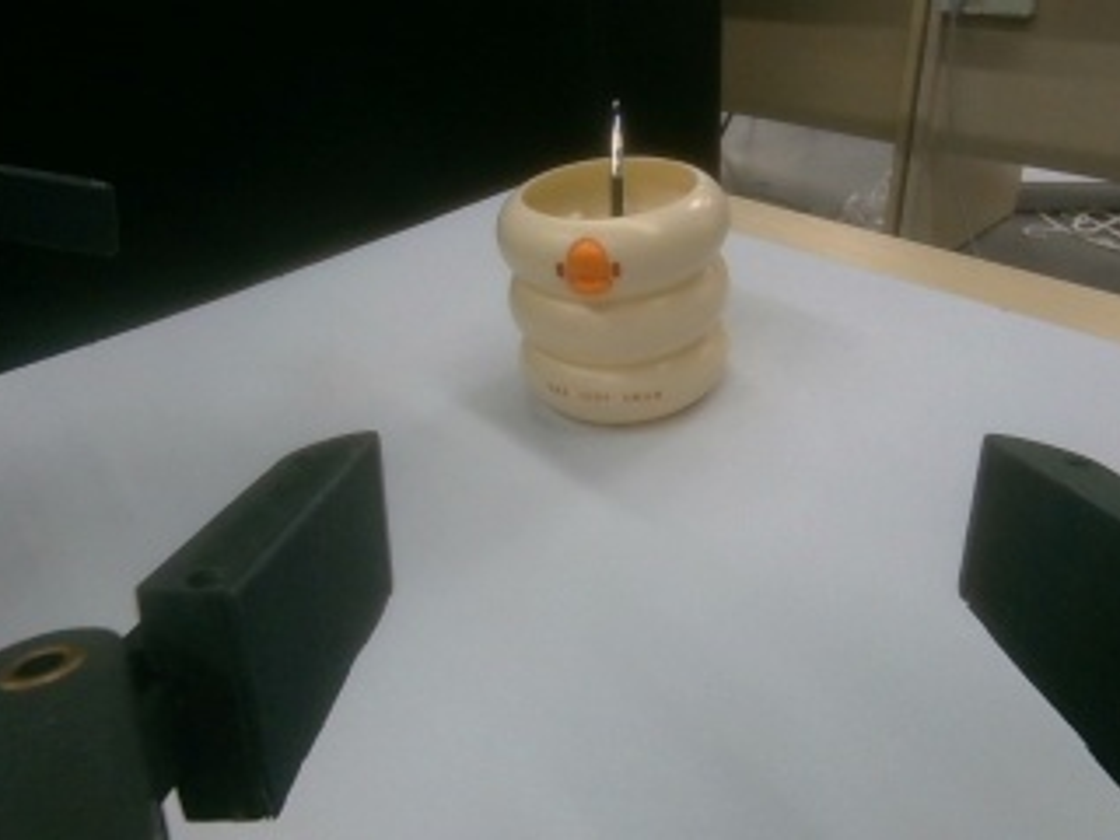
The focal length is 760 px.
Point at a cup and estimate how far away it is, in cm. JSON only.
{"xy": [624, 288], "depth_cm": 30.9}
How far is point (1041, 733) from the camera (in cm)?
22.1
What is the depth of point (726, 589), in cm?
27.5
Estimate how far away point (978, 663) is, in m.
0.241
